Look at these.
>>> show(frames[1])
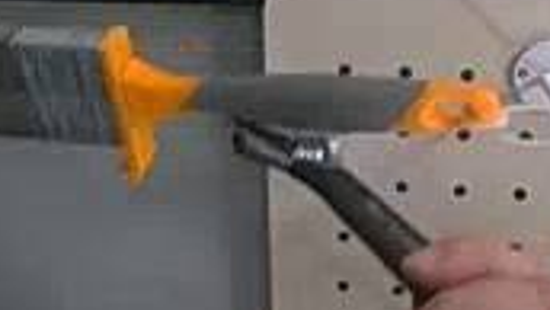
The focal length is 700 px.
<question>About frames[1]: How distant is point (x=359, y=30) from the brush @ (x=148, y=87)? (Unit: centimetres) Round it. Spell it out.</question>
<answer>eleven centimetres</answer>
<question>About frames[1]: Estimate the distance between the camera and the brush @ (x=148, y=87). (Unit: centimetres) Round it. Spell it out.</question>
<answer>twenty-six centimetres</answer>
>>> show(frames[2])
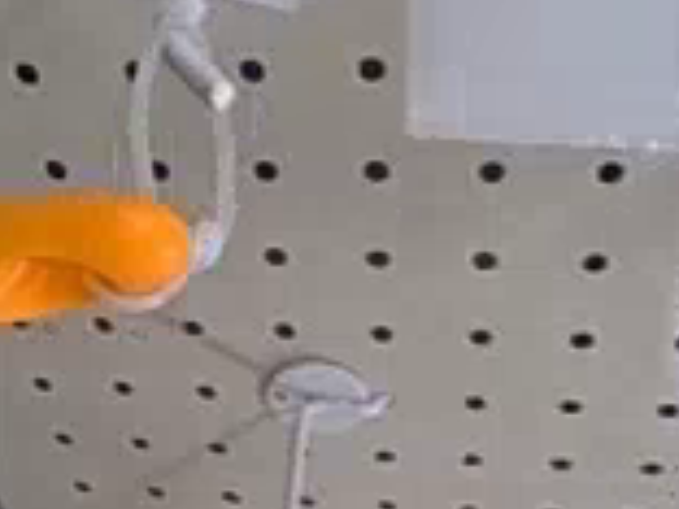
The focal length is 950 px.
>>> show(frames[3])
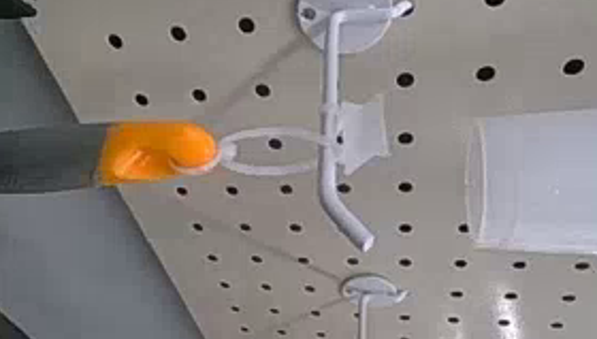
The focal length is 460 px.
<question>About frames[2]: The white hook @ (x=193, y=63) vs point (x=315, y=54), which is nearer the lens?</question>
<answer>the white hook @ (x=193, y=63)</answer>
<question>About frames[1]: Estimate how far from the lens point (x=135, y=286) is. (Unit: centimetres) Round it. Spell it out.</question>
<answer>forty-four centimetres</answer>
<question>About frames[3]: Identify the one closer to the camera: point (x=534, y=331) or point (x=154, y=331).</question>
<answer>point (x=534, y=331)</answer>
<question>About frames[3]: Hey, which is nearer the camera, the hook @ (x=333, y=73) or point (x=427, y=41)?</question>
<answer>the hook @ (x=333, y=73)</answer>
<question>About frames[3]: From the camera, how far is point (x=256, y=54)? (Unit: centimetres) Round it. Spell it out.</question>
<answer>nineteen centimetres</answer>
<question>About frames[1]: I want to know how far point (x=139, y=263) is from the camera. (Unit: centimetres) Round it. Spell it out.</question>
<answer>forty-three centimetres</answer>
